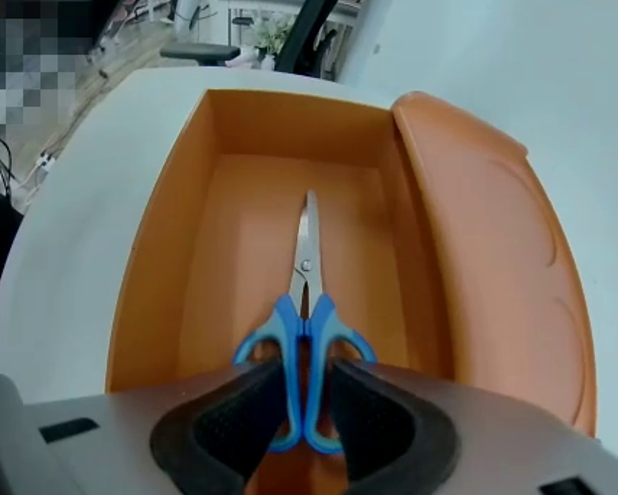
The real-world distance between the surface at (367, 52) and the open orange container @ (208, 237) is approximately 29.0 inches.
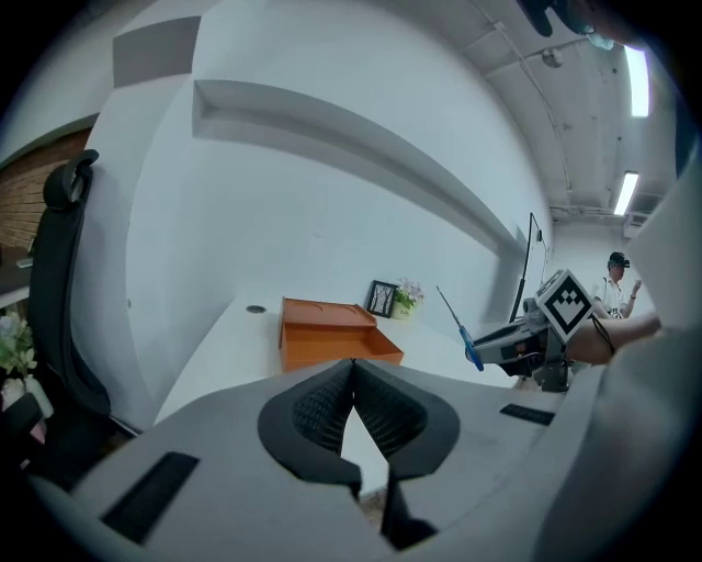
The real-world distance between the scissors @ (471, 348) and the surface at (336, 315) is approximately 14.8 inches.
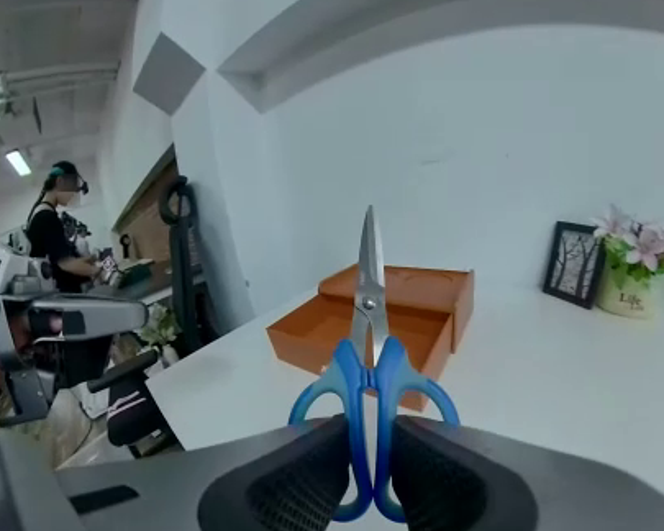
The real-world distance between the blue-handled scissors @ (369, 372) and the orange container @ (415, 336) is approximately 12.7 inches.
